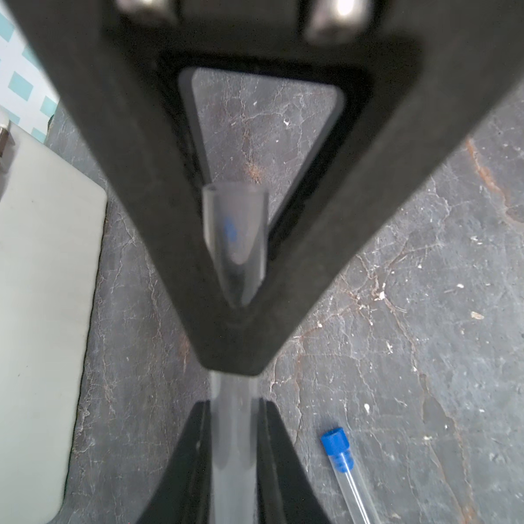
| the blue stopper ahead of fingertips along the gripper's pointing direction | 2.2 inches |
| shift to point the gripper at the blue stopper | right 2.6 inches and down 3.8 inches |
